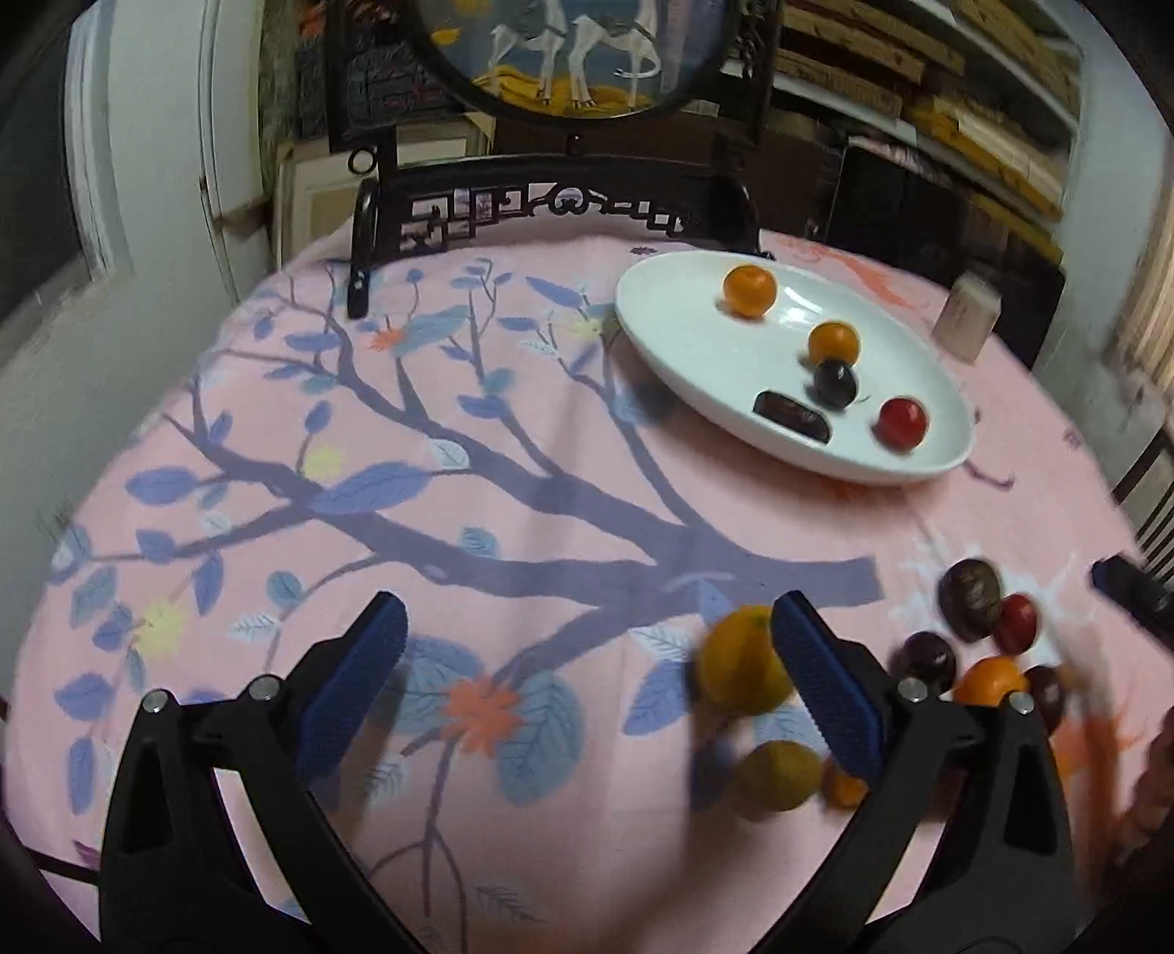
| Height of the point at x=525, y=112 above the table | 13 centimetres |
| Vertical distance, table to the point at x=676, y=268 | 2 centimetres |
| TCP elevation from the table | 3 centimetres |
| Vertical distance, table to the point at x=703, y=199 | 5 centimetres |
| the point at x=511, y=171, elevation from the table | 8 centimetres |
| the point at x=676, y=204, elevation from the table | 4 centimetres |
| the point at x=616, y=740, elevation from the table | 0 centimetres |
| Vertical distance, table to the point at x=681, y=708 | 0 centimetres |
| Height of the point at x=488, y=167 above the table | 8 centimetres |
